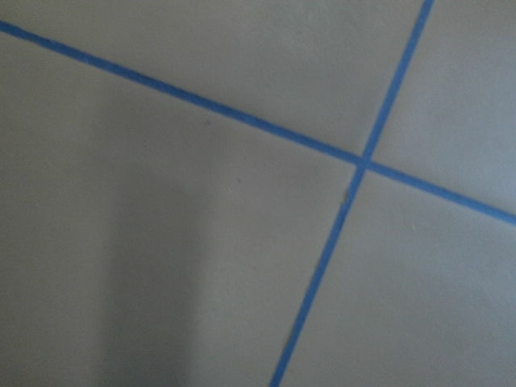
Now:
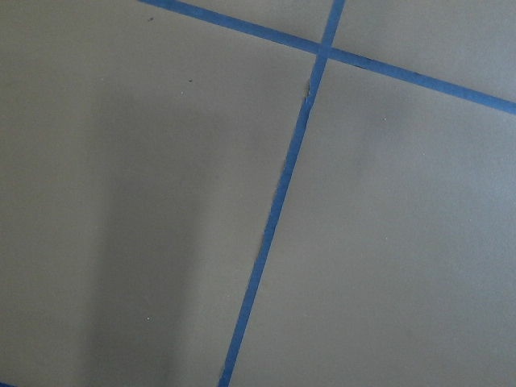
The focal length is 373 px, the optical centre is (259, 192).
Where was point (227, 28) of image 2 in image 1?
[277, 136]
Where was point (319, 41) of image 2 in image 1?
[359, 155]
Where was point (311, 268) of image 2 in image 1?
[337, 358]
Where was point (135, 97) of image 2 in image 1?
[187, 192]
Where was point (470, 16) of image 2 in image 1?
[495, 142]
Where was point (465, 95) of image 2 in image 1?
[486, 211]
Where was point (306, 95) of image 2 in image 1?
[344, 201]
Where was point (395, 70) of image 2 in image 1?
[425, 185]
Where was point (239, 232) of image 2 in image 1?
[272, 322]
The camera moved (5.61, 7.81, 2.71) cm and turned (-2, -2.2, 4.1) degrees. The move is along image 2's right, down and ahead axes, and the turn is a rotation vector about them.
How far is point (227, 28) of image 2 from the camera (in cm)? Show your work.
Match in image 1: (277, 136)
Lens distortion: small
Corrected for the turn = (277, 136) rotated by (2, 2.2, -4.1) degrees = (287, 121)
Disparity in y = 121 - 28 = 93 px
Pixels from centre = 121 - 192 = -71 px
Depth = (focal length * move down - pixels from centre * move ahead) / disparity = (373 * 7.81 - (-71) * 2.71) / 93 = (2913.13 - (-192.41)) / 93 = 3105.54 / 93 = 33.4 cm
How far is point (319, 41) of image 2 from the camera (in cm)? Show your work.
Match in image 1: (359, 155)
Lens distortion: small
Corrected for the turn = (359, 155) rotated by (2, 2.2, -4.1) degrees = (372, 134)
Disparity in y = 134 - 41 = 93 px
Pixels from centre = 134 - 192 = -58 px
Depth = (focal length * move down - pixels from centre * move ahead) / disparity = (373 * 7.81 - (-58) * 2.71) / 93 = (2913.13 - (-157.18)) / 93 = 3070.31 / 93 = 33.0 cm
